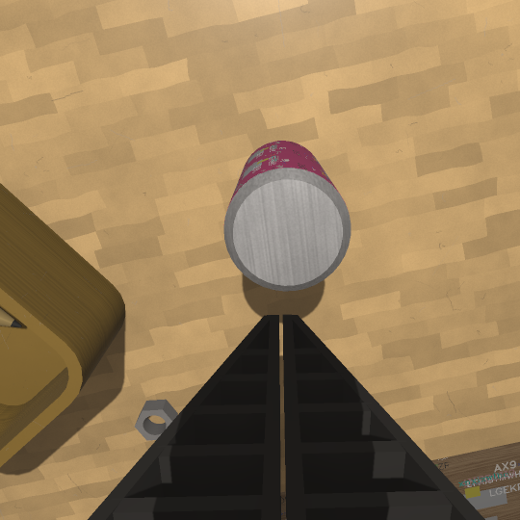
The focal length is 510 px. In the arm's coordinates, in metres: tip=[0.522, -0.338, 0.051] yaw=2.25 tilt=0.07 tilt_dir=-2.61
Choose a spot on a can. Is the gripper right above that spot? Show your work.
Can: at (286, 220)
Where the gripper would land: (278, 246)
Gap right in the image: about 0.003 m
Gap up in the image: about 0.012 m
Image right, in the arm's axes = (cos(yaw), sin(yaw)) = (cos(2.25), sin(2.25)) = (-0.628, 0.778)
Image up, in the arm's axes = (-sin(yaw), cos(yaw)) = (-0.778, -0.628)
Move = gap right * image right + gap up * image up = 0.003 * (-0.628, 0.778) + 0.012 * (-0.778, -0.628) = (-0.011, -0.005) m
Target = tip + move = (0.522, -0.338) + (-0.011, -0.005) = (0.511, -0.343) m
Distance to move = sqrt((-0.011)^2 + (-0.005)^2) = 0.012 m
Lined up (within 0.02 m)? 0.012 < 0.02, so yes
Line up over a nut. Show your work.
Nut: at (156, 410)
Where the gripper would land: (278, 246)
Gap right in the image: about -0.088 m
Gap up in the image: about -0.159 m
Image right, in the arm's axes = (cos(yaw), sin(yaw)) = (cos(2.25), sin(2.25)) = (-0.628, 0.778)
Image up, in the arm's axes = (-sin(yaw), cos(yaw)) = (-0.778, -0.628)
Move = gap right * image right + gap up * image up = -0.088 * (-0.628, 0.778) + (-0.159) * (-0.778, -0.628) = (0.179, 0.031) m
Target = tip + move = (0.522, -0.338) + (0.179, 0.031) = (0.701, -0.307) m
Distance to move = sqrt(0.179^2 + 0.031^2) = 0.182 m
Lined up already (within 0.02 m)? 0.182 >= 0.02, so no
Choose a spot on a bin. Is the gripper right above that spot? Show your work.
Bin: at (10, 355)
Where the gripper would land: (278, 246)
Gap right in the image: about -0.192 m
Gap up in the image: about -0.118 m
Image right, in the arm's axes = (cos(yaw), sin(yaw)) = (cos(2.25), sin(2.25)) = (-0.628, 0.778)
Image up, in the arm's axes = (-sin(yaw), cos(yaw)) = (-0.778, -0.628)
Move = gap right * image right + gap up * image up = -0.192 * (-0.628, 0.778) + (-0.118) * (-0.778, -0.628) = (0.212, -0.075) m
Target = tip + move = (0.522, -0.338) + (0.212, -0.075) = (0.734, -0.413) m
Distance to move = sqrt(0.212^2 + (-0.075)^2) = 0.225 m
Lined up (within 0.02 m)? 0.225 >= 0.02, so no
